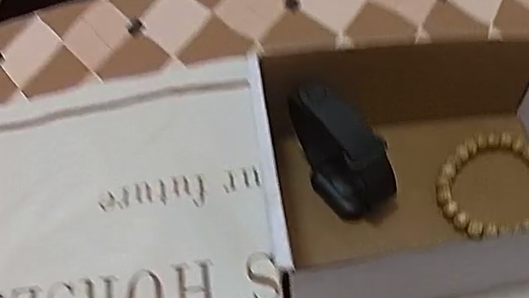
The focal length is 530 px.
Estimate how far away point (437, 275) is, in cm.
24.0
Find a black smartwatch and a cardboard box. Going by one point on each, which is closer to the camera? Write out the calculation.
Black smartwatch: pixel (350, 170), depth ≈ 26.8 cm
Cardboard box: pixel (426, 97), depth ≈ 30.9 cm
Depths: 26.8 < 30.9
Closer to the camera: black smartwatch
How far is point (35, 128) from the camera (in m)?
0.316
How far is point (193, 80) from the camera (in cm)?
33.8
